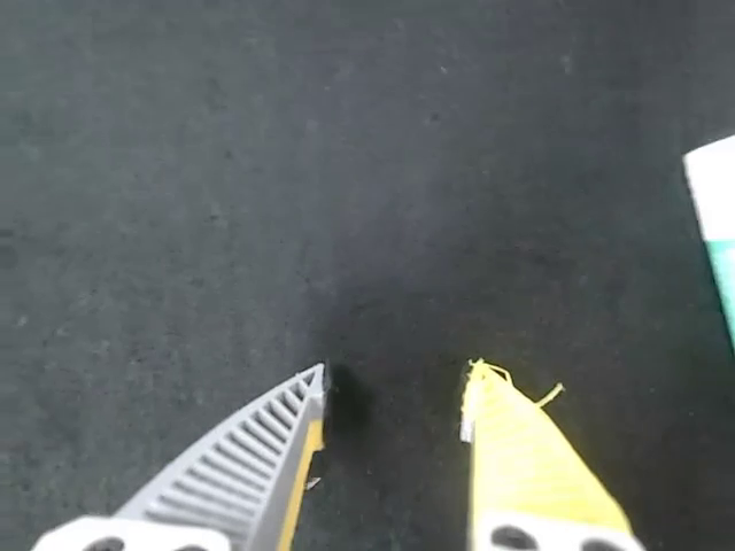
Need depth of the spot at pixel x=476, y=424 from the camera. 106 millimetres
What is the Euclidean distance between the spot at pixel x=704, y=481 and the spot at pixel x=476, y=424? 96 millimetres
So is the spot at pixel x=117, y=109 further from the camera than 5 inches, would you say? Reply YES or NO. YES
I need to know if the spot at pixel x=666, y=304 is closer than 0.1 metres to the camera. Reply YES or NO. NO
